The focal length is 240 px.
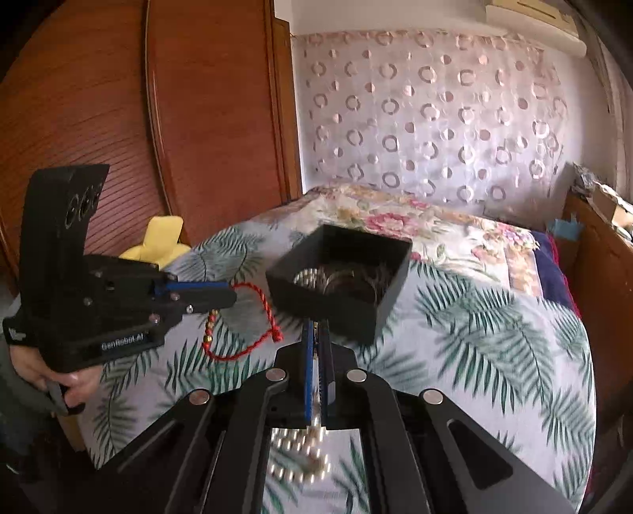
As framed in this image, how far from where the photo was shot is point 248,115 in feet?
3.298

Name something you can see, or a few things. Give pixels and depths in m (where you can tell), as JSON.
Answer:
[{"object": "pearl necklace", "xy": [305, 451]}, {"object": "box", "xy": [340, 285], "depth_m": 0.280}]

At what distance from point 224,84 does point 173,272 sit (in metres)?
0.956

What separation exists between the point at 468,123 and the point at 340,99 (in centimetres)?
110.1

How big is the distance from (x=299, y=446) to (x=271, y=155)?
134.3 centimetres

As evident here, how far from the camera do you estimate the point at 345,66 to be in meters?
1.550

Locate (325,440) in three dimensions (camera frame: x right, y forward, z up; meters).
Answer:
(0.008, 0.157, -0.138)

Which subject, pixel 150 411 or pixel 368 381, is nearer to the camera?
pixel 368 381

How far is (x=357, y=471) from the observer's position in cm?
13.2

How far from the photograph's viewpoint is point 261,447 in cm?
5.0

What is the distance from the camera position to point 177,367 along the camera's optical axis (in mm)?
220

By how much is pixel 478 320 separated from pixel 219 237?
1.522ft

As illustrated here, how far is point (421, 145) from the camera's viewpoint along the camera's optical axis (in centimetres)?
165.3

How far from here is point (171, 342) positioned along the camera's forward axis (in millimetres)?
248

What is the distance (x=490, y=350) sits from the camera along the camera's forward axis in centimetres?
19.9

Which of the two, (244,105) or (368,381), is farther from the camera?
(244,105)

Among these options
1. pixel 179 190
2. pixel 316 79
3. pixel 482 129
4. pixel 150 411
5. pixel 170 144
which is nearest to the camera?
pixel 150 411

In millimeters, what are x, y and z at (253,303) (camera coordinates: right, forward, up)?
(-78, 299, -47)
